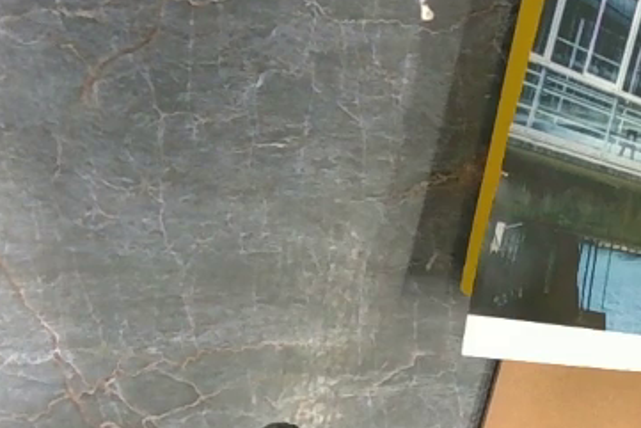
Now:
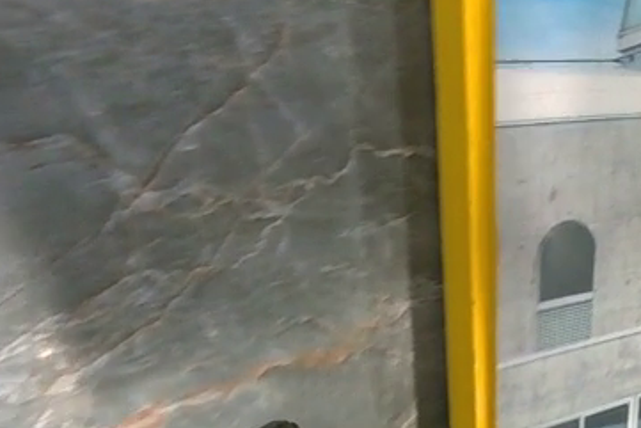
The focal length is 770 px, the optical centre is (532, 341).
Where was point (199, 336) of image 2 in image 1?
out of view
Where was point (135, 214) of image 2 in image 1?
out of view
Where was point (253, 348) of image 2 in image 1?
out of view
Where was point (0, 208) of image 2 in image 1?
out of view
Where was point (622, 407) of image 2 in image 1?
out of view
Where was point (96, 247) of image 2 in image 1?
out of view
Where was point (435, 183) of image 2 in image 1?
out of view
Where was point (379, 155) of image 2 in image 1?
out of view
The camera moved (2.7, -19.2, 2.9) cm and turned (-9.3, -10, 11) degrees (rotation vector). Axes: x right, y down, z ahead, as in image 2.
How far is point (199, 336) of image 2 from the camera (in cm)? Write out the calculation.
Match in image 1: out of view, so can't triangulate
Depth by eye ~ 17.0 cm
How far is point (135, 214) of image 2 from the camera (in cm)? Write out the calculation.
Match in image 1: out of view, so can't triangulate
Depth by eye ~ 15.5 cm
